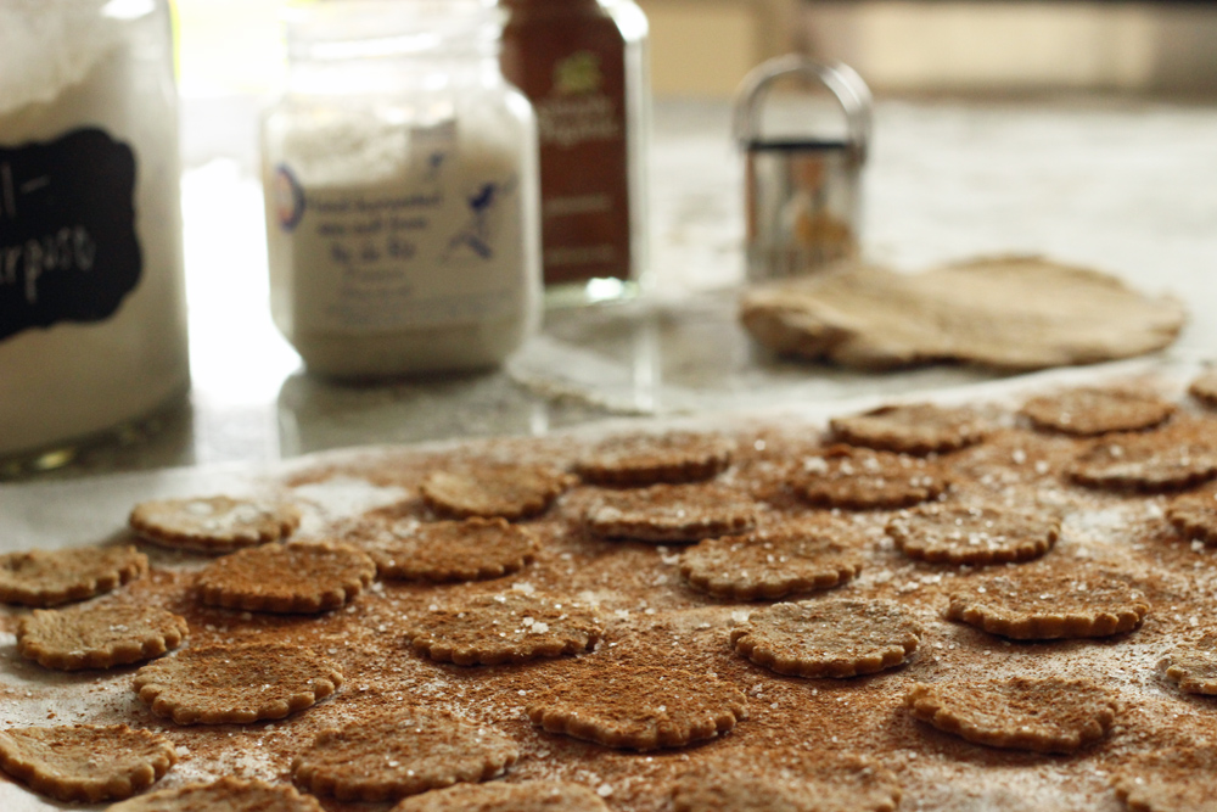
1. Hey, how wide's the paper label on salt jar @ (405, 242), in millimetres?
62
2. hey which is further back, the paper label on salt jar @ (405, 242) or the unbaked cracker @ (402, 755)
paper label on salt jar
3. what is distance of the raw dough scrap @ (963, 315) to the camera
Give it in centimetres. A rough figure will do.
64
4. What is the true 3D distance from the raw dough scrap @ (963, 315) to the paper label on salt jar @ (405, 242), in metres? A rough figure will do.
0.18
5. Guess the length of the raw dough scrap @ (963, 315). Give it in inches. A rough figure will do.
5
